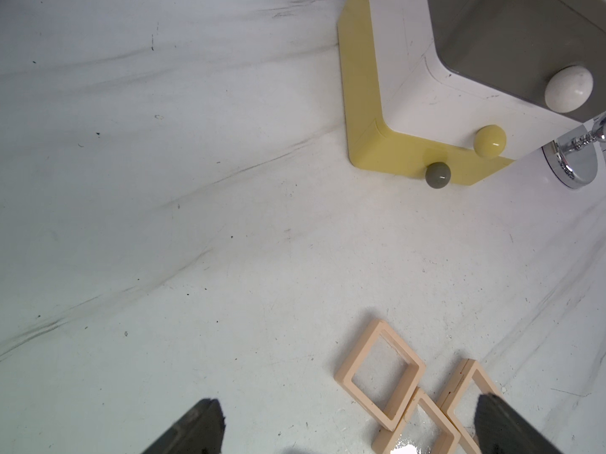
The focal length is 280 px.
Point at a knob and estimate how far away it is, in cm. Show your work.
Position in the image: (570, 85)
Opposite edges: (554, 75), (583, 103)
Apparent span = √((583 − 554)² + (103 − 75)²) = 40 px
Actual span ≈ 3.0 cm
Depth = focal length × actual span ÷ apparent span = 280 × 3.0 ÷ 40 = 21.0 cm
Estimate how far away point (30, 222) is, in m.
0.19
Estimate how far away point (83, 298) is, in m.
0.20
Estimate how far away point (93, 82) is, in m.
0.23
